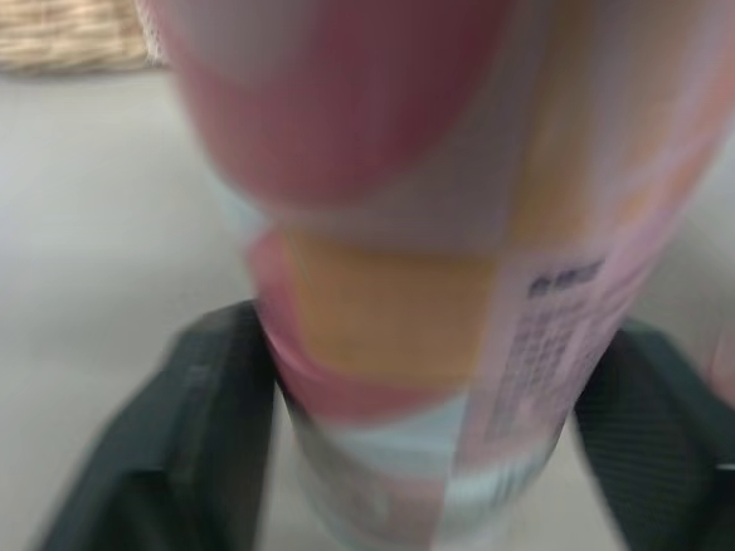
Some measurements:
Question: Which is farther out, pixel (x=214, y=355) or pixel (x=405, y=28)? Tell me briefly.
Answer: Comparing pixel (x=405, y=28) and pixel (x=214, y=355), the more distant object is pixel (x=214, y=355).

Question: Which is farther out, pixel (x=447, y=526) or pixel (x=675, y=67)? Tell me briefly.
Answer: Comparing pixel (x=675, y=67) and pixel (x=447, y=526), the more distant object is pixel (x=447, y=526).

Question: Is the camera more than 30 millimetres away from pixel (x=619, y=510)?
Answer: Yes.

